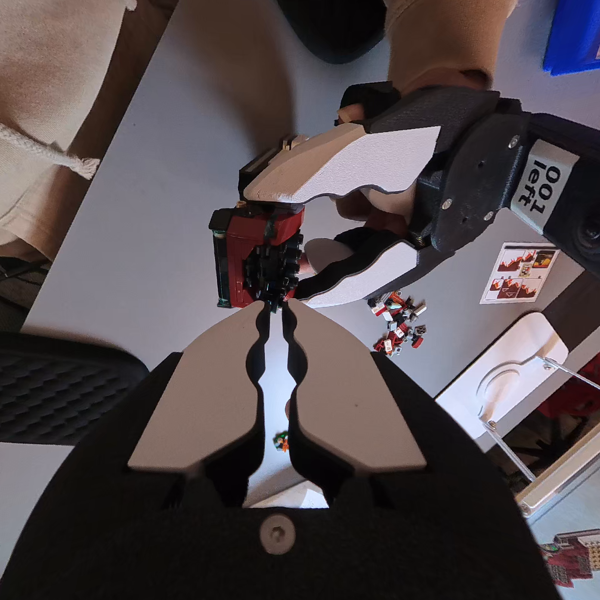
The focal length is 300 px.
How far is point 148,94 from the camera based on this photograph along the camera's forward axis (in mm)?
237

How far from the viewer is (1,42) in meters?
0.14

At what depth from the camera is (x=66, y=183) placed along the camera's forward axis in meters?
0.25

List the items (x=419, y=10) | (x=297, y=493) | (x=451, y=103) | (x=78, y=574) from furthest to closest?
1. (x=297, y=493)
2. (x=419, y=10)
3. (x=451, y=103)
4. (x=78, y=574)

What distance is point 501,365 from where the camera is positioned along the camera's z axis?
49.1 centimetres

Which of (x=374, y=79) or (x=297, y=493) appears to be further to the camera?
(x=297, y=493)

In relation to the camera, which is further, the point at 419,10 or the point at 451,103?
the point at 419,10

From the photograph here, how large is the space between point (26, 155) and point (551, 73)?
1.433 feet

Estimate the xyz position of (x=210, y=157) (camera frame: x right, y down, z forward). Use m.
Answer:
(-0.079, -0.122, 0.266)

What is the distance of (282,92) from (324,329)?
9.59 inches

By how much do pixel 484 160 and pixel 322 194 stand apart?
91 millimetres

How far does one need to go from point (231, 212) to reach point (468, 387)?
500 millimetres

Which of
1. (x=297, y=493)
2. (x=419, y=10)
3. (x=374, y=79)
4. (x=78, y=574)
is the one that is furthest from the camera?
(x=297, y=493)

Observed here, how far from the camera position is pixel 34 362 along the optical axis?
26.2 centimetres

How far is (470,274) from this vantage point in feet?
1.33

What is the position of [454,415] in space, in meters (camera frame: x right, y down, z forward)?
(0.258, 0.198, 0.514)

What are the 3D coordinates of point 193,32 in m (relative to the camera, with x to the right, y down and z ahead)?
(-0.080, -0.196, 0.234)

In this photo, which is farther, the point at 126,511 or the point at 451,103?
the point at 451,103

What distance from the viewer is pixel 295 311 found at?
117mm

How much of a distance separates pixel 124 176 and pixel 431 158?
9.15 inches

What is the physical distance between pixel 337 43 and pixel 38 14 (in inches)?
7.72

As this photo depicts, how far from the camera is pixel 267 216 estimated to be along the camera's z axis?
13.4 cm

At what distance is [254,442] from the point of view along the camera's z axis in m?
0.07
